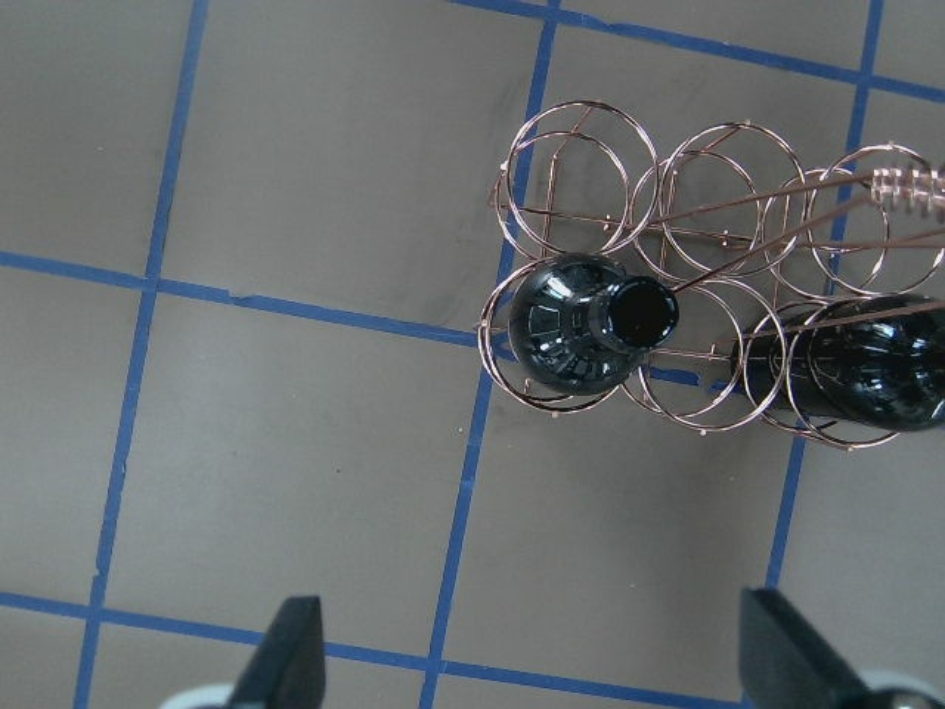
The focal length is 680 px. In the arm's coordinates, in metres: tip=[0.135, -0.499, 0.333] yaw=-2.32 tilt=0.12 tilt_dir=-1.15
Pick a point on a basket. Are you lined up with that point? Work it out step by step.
Basket: at (694, 177)
Spot straight below the gripper: (473, 443)
Gap right in the picture: about 0.163 m
Gap up in the picture: about 0.189 m
Picture right, in the arm's axes = (cos(yaw), sin(yaw)) = (cos(-2.32), sin(-2.32)) = (-0.681, -0.732)
Picture up, in the arm's axes = (-sin(yaw), cos(yaw)) = (0.732, -0.681)
Move = gap right * picture right + gap up * picture up = 0.163 * (-0.681, -0.732) + 0.189 * (0.732, -0.681) = (0.027, -0.248) m
Goal = tip + move = (0.135, -0.499) + (0.027, -0.248) = (0.162, -0.747) m
Distance to move = sqrt(0.027^2 + (-0.248)^2) = 0.249 m
Lined up (within 0.02 m)? 0.249 >= 0.02, so no
